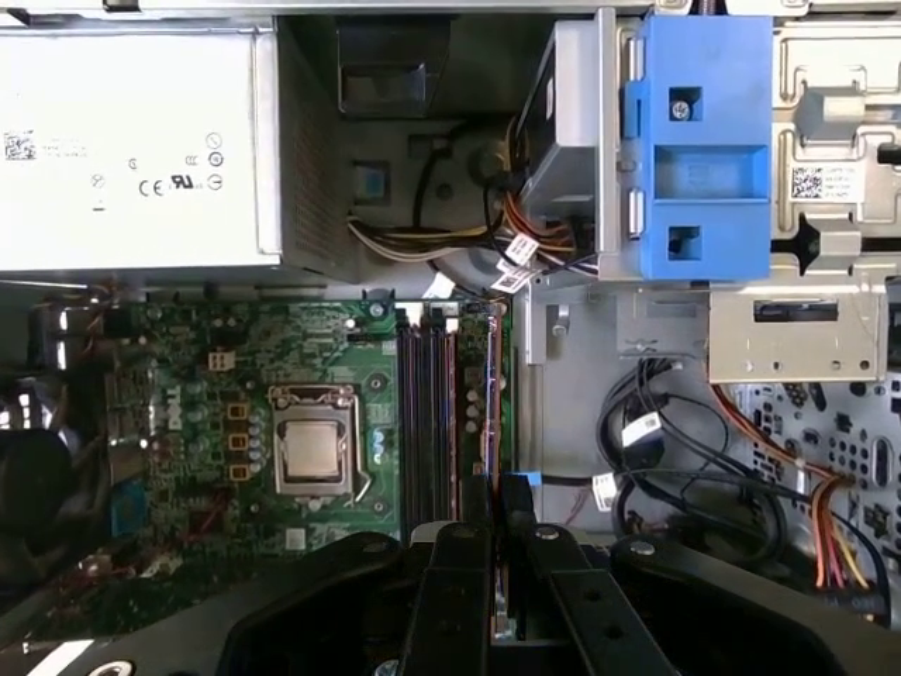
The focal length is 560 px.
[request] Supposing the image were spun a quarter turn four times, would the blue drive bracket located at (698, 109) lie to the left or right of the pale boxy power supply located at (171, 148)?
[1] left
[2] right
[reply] 2
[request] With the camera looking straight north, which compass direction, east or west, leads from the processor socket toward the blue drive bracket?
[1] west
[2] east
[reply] 2
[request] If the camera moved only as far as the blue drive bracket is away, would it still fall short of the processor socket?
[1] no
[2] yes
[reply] 2
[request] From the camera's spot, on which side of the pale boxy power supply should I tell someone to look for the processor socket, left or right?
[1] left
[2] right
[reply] 2
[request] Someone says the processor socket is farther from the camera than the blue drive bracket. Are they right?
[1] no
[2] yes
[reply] 2
